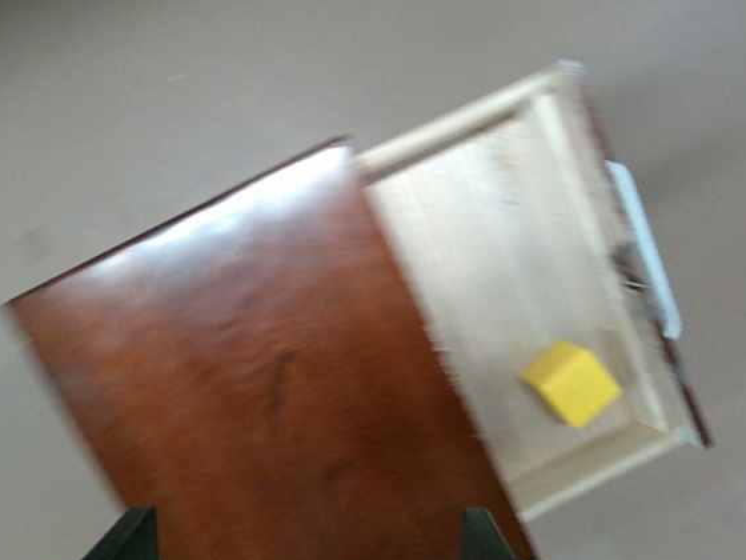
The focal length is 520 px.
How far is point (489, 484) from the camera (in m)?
0.38
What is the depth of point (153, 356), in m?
0.35
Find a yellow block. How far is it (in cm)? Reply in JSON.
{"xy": [570, 379], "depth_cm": 42.2}
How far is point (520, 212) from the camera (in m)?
0.45
